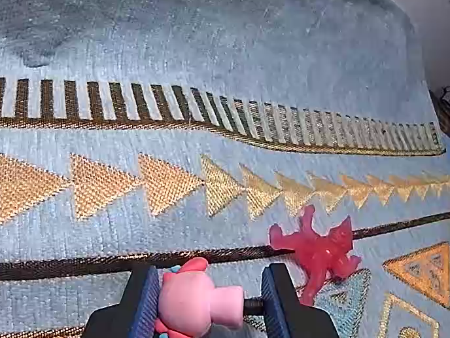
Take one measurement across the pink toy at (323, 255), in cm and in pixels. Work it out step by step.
True span ~ 3.5 cm
Endpoints: (301, 214), (335, 278)
Span in pixels = sqrt((335 - 301)**2 + (278 - 214)**2) = 72 px
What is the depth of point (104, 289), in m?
0.121
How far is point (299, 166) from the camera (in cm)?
21.9
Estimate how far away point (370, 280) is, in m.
0.185
